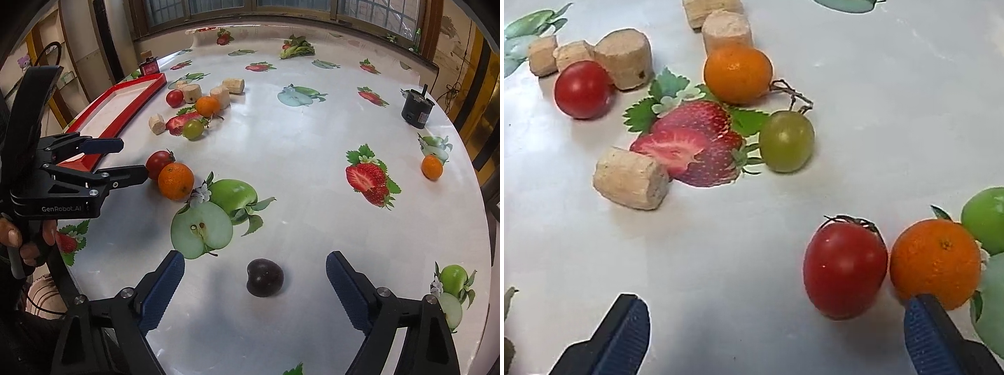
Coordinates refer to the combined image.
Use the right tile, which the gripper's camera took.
What width must the gripper clear to close on the green grape-like fruit @ (787, 142)? Reply in plain English. Answer: About 2.6cm across.
I'm curious how wide the red tomato @ (844, 267) is. Reply in plain English. Answer: Around 3.0cm across.
Report the point-to-point distance between the red tomato @ (844, 267) and the green grape-like fruit @ (787, 142). Reply in plain English. Answer: The distance is about 7.0cm.
The green grape-like fruit @ (787, 142) is how far from the camera? Reply in plain English. Answer: That's 19.2cm.
